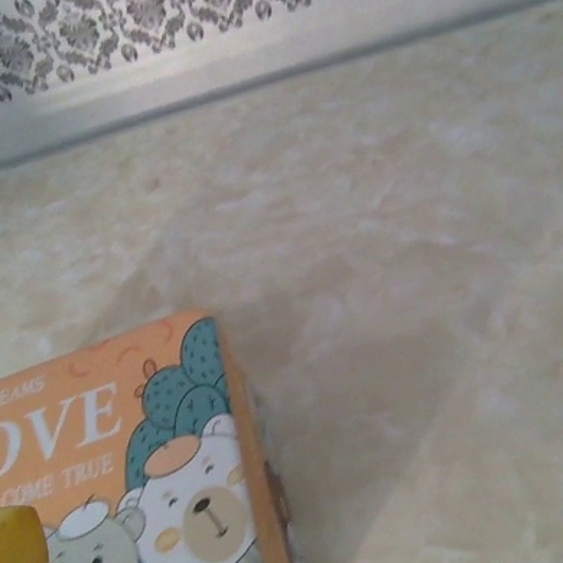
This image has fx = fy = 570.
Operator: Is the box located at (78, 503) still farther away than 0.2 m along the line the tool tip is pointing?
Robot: No.
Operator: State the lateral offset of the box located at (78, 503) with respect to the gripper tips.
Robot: 0.088 m to the left.
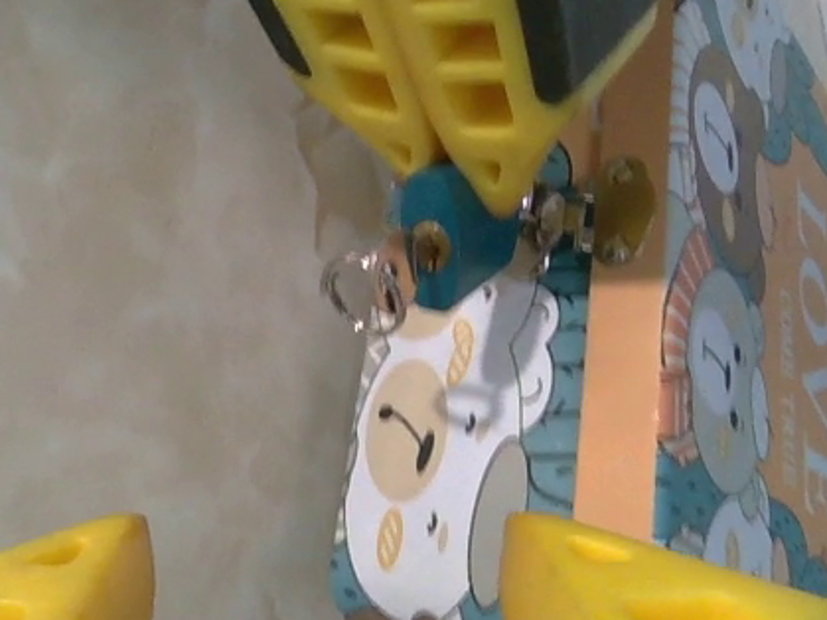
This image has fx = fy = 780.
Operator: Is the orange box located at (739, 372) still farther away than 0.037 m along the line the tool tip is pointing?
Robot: Yes.
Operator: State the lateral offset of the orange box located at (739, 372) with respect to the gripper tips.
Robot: 0.084 m to the right.
